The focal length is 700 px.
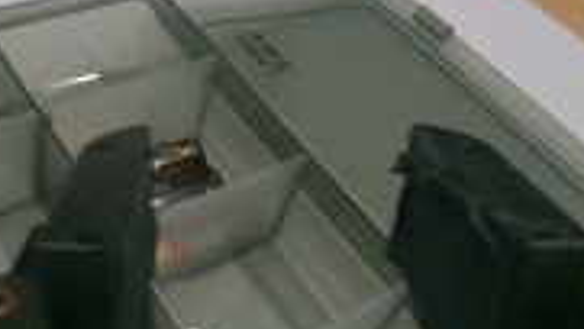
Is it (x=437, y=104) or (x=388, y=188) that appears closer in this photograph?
(x=388, y=188)

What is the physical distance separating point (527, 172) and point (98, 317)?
0.844ft

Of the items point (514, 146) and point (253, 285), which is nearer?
point (253, 285)

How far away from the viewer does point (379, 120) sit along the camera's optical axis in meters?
0.295

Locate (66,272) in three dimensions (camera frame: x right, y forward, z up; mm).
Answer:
(-22, 68, -11)

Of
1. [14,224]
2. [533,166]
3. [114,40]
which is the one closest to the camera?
[14,224]

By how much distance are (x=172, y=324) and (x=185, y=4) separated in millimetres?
168

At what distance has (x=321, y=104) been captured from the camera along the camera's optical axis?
0.289 m

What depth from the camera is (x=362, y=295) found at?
23.0cm

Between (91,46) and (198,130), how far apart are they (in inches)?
2.06

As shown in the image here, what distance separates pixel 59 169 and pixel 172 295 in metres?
0.053

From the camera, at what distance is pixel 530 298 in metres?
0.072

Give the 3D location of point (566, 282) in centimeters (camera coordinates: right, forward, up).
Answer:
(2.6, 7.2, -1.1)

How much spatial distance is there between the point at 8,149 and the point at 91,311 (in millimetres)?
146

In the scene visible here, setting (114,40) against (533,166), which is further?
(533,166)

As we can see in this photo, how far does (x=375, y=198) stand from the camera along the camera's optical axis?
0.265 metres

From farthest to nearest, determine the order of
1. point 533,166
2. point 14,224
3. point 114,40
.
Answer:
point 533,166 > point 114,40 > point 14,224

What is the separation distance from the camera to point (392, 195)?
0.881 feet

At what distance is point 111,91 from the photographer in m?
0.211

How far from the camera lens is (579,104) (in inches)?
13.42

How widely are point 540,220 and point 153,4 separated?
20.5 cm

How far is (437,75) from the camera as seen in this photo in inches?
12.76

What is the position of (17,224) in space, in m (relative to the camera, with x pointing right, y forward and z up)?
(-0.088, 0.217, -0.019)
